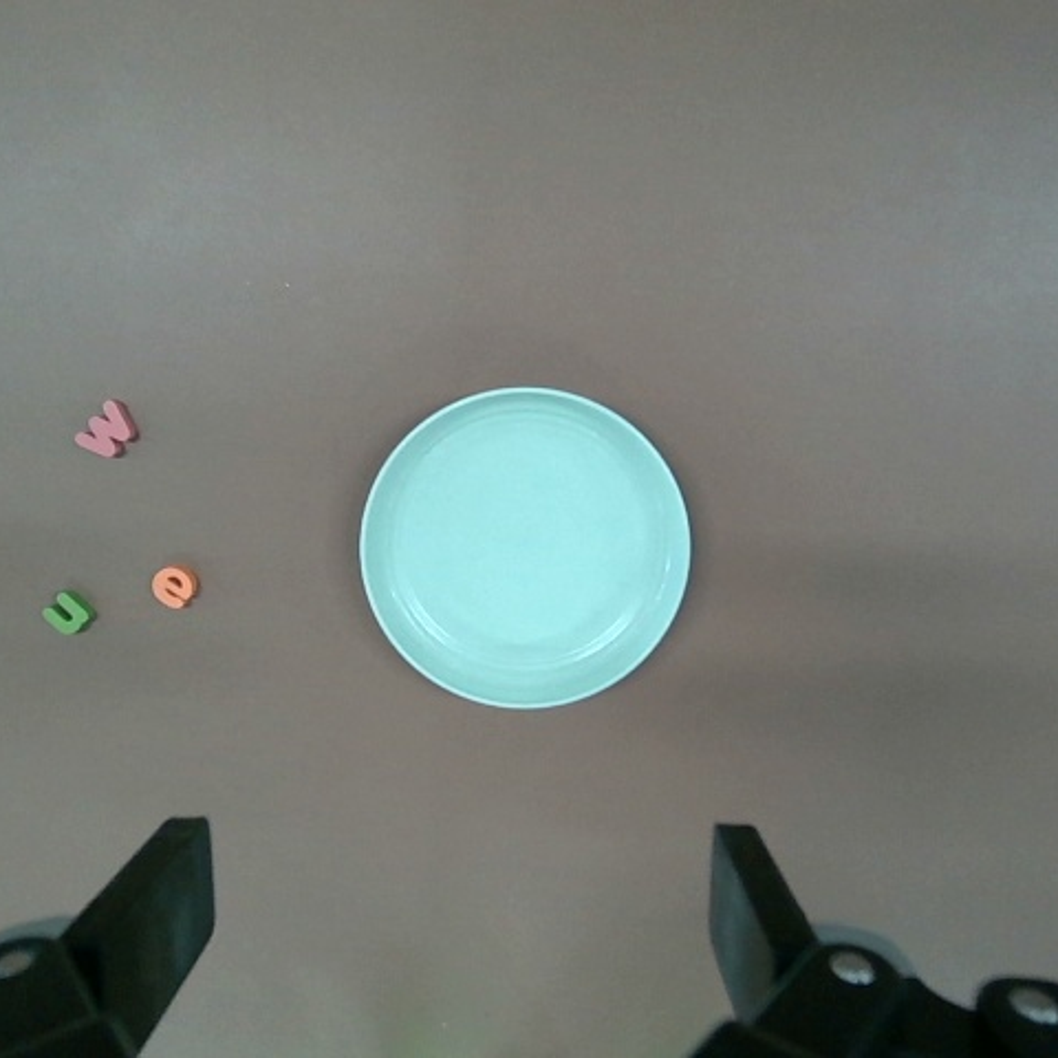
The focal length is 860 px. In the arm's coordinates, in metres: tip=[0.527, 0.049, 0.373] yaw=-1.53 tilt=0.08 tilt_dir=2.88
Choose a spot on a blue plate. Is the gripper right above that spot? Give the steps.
Blue plate: pixel (527, 534)
Where the gripper would land: (515, 516)
Gap right in the image ~ 0.008 m
Gap up in the image ~ -0.011 m
Image right, in the arm's axes = (cos(yaw), sin(yaw)) = (cos(-1.53), sin(-1.53)) = (0.041, -0.999)
Image up, in the arm's axes = (-sin(yaw), cos(yaw)) = (0.999, 0.041)
Move = gap right * image right + gap up * image up = 0.008 * (0.041, -0.999) + (-0.011) * (0.999, 0.041) = (-0.011, -0.008) m
Goal = tip + move = (0.527, 0.049) + (-0.011, -0.008) = (0.516, 0.041) m
Distance to move = sqrt((-0.011)**2 + (-0.008)**2) = 0.014 m
Lined up (within 0.02 m)? 0.014 < 0.02, so yes
